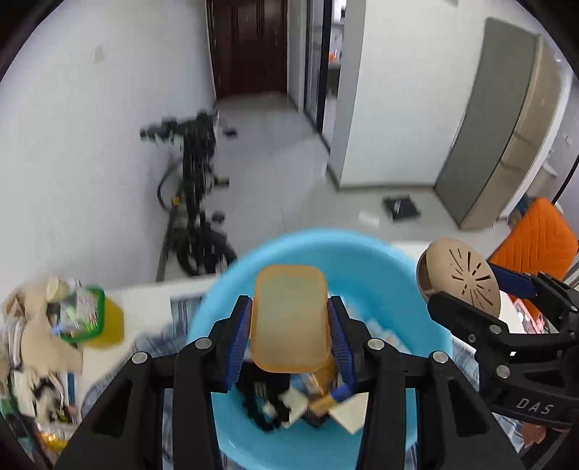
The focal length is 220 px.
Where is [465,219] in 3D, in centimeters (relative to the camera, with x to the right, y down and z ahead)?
(140.1, -19.4, 135.8)

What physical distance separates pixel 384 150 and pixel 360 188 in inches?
14.97

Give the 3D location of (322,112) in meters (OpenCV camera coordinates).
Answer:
(0.363, -1.423, 2.083)

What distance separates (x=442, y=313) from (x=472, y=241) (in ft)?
6.24

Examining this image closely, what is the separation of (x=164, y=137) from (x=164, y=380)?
0.77 metres

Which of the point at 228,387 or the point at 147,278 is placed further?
the point at 147,278

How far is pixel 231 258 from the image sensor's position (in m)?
1.03

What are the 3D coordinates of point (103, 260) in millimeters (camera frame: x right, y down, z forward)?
(-750, 67, 662)

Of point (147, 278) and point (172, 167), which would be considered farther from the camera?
point (147, 278)

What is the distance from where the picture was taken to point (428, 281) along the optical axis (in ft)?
0.40

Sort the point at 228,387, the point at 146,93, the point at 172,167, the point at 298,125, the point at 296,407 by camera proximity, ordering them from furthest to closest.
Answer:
1. the point at 298,125
2. the point at 146,93
3. the point at 172,167
4. the point at 296,407
5. the point at 228,387

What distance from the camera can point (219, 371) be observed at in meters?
0.07

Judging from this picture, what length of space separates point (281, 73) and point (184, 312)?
3.86 m

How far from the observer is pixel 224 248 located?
39.47 inches

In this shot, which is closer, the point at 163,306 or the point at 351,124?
the point at 163,306

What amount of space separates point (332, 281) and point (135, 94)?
4.613 feet

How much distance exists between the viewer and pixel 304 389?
231 millimetres

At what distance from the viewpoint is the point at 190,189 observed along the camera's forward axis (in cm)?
85.9

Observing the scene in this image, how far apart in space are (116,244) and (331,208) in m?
1.34

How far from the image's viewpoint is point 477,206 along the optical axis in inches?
47.37

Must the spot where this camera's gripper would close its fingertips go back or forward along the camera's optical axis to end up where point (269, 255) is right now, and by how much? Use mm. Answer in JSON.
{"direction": "forward", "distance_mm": 105}

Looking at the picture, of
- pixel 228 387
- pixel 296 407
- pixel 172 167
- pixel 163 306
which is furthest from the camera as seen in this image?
pixel 172 167

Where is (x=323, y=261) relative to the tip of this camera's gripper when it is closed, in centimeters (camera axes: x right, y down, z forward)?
(4.0, -1.5, 12.9)

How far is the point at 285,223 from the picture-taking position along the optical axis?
145.2 centimetres

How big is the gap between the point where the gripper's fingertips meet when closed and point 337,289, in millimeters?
184

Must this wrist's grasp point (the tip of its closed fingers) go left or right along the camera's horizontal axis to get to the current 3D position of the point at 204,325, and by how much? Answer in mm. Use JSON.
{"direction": "left", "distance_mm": 85}

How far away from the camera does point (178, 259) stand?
3.463 feet
